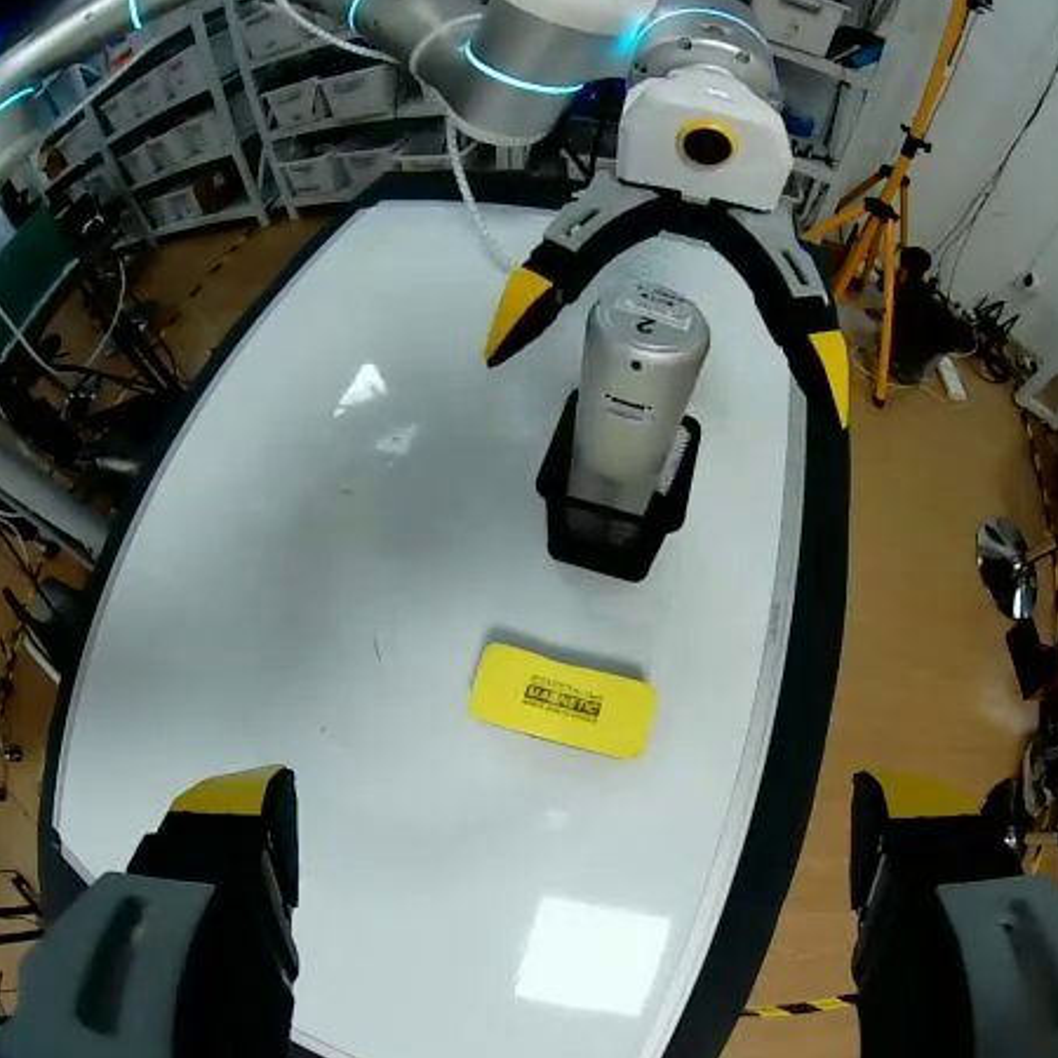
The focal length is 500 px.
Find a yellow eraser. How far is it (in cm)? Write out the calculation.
Location: (579, 706)
Opposite edges: (475, 678), (650, 725)
Size in the image = √((650 - 475)² + (725 - 678)²) = 181 px
Actual size ≈ 10.8 cm
Depth = focal length × actual size / size in the image = 500 × 10.8 / 181 = 29.8 cm
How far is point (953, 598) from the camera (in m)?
1.199
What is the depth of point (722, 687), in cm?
31.9
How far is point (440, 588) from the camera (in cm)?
33.6
